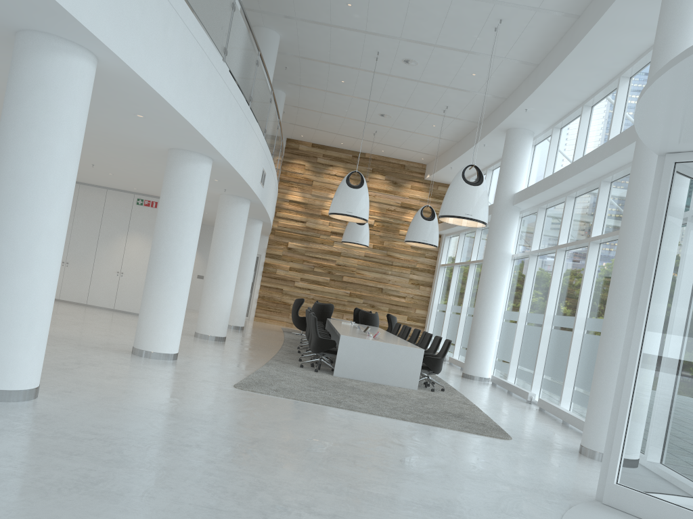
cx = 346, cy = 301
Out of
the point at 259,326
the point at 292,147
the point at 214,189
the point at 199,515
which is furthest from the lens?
the point at 292,147

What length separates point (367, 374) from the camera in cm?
1047

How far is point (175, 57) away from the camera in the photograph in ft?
21.0

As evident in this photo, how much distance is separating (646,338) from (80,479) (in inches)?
179

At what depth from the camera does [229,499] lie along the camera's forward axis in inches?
148

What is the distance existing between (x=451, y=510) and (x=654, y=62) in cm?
619

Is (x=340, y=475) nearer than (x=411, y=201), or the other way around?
(x=340, y=475)

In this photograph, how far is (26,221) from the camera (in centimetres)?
501

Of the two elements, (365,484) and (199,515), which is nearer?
(199,515)

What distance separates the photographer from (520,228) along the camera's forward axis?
600 inches

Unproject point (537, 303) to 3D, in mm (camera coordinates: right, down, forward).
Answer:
(4183, 60, 13131)

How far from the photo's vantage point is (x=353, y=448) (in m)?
5.64

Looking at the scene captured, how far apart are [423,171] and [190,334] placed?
472 inches

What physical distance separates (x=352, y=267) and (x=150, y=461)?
17720 mm

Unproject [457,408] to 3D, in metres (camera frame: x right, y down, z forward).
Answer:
(1.70, 1.65, 9.22)

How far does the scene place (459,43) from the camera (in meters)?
11.8

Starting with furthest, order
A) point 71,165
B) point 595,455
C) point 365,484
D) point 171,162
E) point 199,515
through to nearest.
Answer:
point 171,162 > point 595,455 > point 71,165 > point 365,484 > point 199,515

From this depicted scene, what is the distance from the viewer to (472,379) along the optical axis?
14.4m

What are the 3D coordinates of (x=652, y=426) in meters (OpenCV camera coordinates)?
(2.58, 1.06, 5.06)

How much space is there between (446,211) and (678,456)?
634 centimetres

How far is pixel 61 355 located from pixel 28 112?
3695 mm

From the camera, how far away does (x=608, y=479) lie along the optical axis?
5.24m

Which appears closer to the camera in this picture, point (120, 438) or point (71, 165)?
point (120, 438)
